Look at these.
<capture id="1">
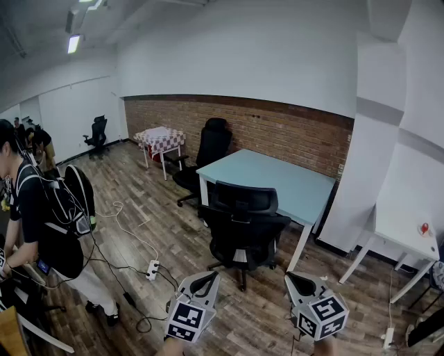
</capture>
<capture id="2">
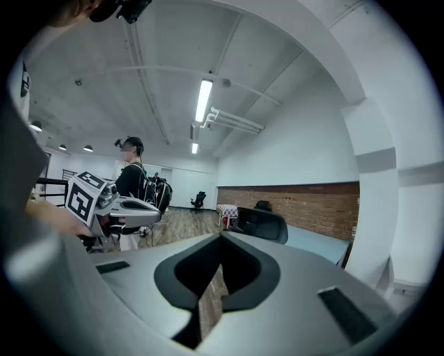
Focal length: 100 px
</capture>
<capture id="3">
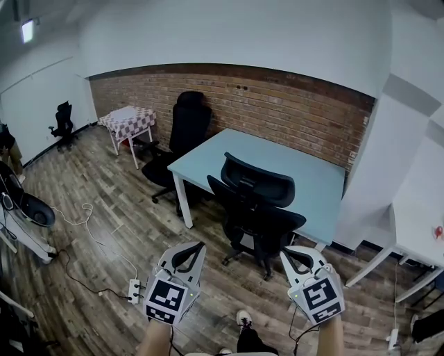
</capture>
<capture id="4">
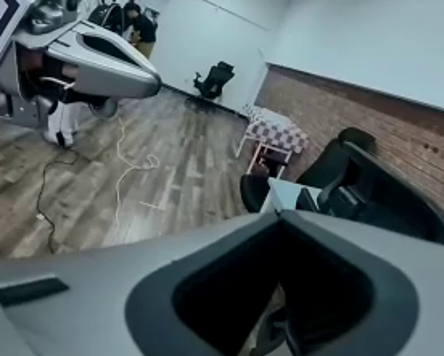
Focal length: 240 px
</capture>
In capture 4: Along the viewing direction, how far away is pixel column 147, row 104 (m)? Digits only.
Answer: 3.61
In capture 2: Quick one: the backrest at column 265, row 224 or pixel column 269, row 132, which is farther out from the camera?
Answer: pixel column 269, row 132
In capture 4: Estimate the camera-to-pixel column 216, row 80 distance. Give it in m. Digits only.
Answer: 4.08
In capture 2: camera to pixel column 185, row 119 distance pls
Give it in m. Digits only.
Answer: 2.87
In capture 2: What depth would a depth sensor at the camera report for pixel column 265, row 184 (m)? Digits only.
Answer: 1.96
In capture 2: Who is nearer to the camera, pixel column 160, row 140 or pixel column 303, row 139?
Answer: pixel column 303, row 139
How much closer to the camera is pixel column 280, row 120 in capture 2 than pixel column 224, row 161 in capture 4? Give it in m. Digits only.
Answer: 1.25
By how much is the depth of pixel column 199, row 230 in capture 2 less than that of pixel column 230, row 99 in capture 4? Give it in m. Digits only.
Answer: 2.09
